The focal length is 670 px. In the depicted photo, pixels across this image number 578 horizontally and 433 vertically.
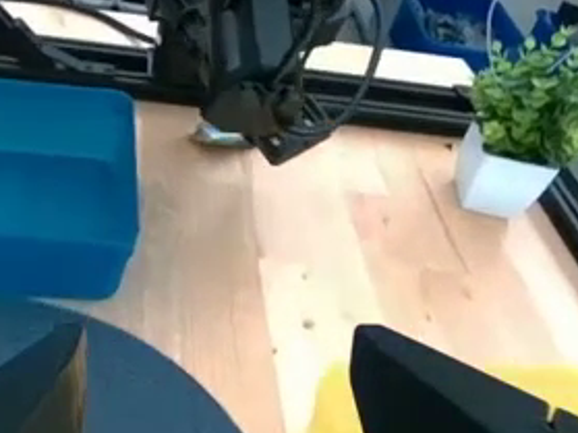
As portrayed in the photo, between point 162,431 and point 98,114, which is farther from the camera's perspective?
point 98,114

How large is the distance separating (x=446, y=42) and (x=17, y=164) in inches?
92.35

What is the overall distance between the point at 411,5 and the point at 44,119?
8.094ft

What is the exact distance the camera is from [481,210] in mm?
683

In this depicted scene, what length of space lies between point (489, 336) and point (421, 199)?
16.0 centimetres

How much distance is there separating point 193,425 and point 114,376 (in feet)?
0.200

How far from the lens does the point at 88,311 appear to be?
0.460 meters

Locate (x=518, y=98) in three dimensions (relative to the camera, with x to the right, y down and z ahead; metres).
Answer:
(0.185, -0.097, 0.605)

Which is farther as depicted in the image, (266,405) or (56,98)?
(56,98)

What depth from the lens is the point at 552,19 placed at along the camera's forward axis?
309.4 cm

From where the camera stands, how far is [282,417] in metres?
0.447

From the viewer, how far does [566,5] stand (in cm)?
311.0

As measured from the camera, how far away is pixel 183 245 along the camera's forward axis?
53.8cm

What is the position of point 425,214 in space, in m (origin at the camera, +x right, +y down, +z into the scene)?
(0.122, -0.001, 0.659)

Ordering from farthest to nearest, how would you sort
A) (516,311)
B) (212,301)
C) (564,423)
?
(516,311) > (212,301) > (564,423)

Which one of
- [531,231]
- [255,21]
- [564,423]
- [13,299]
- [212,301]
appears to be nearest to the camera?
[564,423]

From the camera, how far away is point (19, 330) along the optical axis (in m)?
0.428

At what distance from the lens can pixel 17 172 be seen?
54.5cm

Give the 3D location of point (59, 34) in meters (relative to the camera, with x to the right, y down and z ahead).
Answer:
(-0.257, -0.205, 0.717)

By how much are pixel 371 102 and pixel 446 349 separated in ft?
1.041

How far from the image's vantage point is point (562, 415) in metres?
0.080

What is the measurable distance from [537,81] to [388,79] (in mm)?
218

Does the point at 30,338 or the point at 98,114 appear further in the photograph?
the point at 98,114
